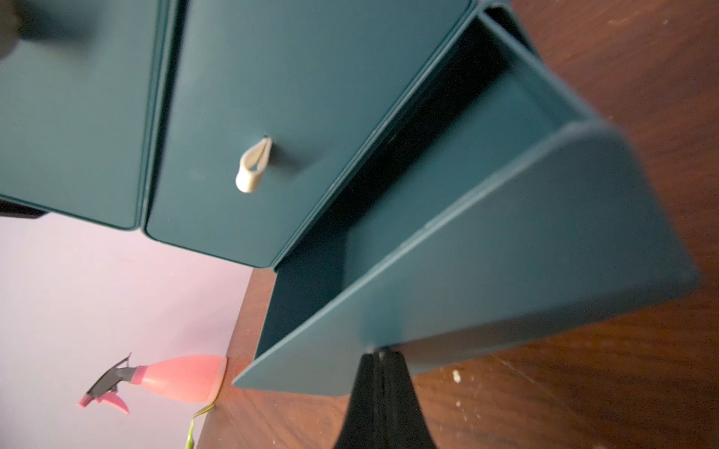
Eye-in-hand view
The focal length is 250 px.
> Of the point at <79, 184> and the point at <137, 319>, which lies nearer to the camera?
the point at <79, 184>
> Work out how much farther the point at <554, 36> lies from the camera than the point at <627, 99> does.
38 mm
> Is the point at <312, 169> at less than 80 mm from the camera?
no
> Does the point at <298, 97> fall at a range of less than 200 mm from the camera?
yes
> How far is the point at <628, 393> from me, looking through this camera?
81 mm
